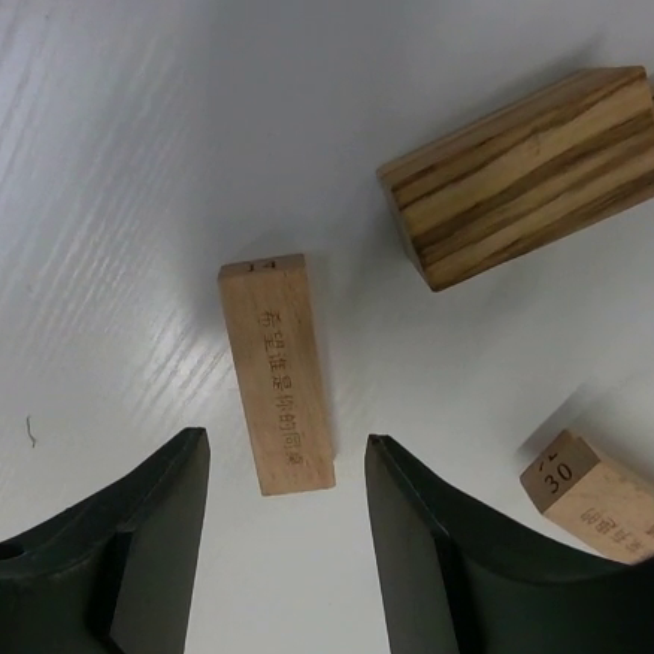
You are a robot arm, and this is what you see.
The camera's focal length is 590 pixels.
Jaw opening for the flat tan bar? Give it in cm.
2.5 centimeters
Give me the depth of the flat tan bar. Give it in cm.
17.1 centimeters
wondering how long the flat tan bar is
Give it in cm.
7.5 centimeters
